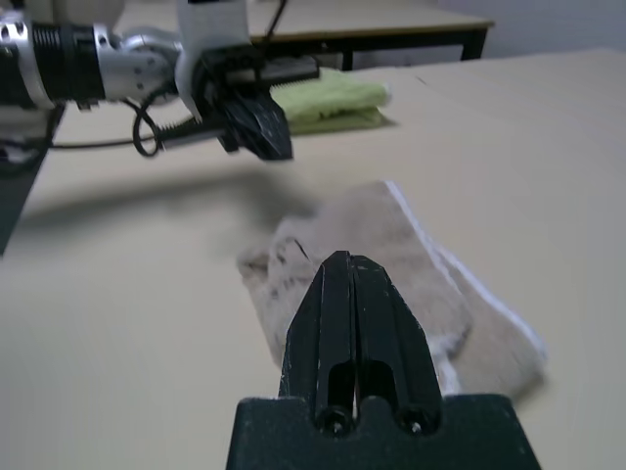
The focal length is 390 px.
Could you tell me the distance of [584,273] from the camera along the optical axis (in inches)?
11.71

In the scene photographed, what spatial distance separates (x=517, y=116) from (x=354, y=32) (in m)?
0.75

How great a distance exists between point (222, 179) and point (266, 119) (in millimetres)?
161

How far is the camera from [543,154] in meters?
0.48

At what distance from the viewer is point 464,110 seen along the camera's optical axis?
0.60 metres

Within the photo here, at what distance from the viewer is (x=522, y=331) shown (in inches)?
8.82

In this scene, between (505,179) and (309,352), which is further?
(505,179)

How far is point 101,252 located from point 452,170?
0.36m

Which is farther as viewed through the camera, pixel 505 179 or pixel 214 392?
pixel 505 179

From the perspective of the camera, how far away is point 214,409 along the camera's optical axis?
203 millimetres

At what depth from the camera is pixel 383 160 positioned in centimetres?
44.9

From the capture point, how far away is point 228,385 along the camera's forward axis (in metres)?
0.21

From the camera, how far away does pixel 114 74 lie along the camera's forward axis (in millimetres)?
303

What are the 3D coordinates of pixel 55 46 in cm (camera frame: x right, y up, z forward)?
(-18.8, 14.3, 28.0)

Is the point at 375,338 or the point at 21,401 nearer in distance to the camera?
the point at 375,338

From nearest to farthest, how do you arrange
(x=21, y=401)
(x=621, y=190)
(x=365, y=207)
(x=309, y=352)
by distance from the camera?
(x=309, y=352)
(x=21, y=401)
(x=365, y=207)
(x=621, y=190)

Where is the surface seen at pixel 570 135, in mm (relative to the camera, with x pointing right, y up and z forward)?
(367, 144, 529)

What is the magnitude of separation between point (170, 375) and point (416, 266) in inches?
6.49

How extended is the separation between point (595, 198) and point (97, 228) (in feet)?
1.59

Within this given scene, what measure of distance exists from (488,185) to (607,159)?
0.20 m

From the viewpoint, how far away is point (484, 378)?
0.21m

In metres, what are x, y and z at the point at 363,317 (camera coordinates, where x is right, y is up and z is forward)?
(0.013, -0.019, 0.091)

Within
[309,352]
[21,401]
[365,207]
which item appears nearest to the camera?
[309,352]
